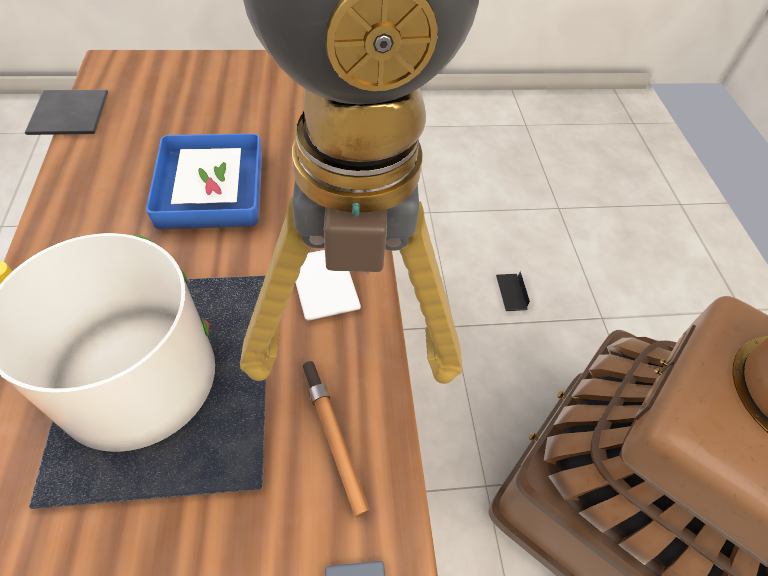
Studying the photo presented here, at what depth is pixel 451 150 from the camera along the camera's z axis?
2.227m

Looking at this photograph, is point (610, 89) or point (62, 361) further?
point (610, 89)

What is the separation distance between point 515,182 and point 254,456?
1.714 metres

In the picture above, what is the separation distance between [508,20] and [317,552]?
7.403 ft

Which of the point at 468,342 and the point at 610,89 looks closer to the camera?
the point at 468,342

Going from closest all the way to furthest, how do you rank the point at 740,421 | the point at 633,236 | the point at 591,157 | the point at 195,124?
the point at 740,421 → the point at 195,124 → the point at 633,236 → the point at 591,157

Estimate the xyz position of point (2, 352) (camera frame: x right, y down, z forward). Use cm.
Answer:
(-43.5, 7.3, 61.4)

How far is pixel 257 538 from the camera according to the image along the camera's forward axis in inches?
25.74

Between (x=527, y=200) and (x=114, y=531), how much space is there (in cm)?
179.5

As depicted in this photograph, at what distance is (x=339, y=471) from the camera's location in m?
0.693

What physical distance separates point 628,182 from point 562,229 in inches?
16.65

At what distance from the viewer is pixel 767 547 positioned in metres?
0.783

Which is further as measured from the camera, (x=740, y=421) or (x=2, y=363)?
(x=740, y=421)

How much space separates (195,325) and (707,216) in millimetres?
2081

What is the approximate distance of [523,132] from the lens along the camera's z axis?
2.324 meters

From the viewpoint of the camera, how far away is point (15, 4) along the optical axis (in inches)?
79.80

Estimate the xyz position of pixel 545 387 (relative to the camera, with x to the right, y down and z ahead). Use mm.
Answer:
(485, 299, 1617)

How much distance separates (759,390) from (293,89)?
3.398 ft

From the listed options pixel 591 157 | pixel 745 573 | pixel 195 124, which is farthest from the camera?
pixel 591 157

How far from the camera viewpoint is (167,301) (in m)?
0.784

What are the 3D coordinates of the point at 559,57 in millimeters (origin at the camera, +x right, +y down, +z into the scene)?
(794, -1043, 2437)

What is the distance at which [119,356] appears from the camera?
30.23 inches

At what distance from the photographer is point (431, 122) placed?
91.63 inches
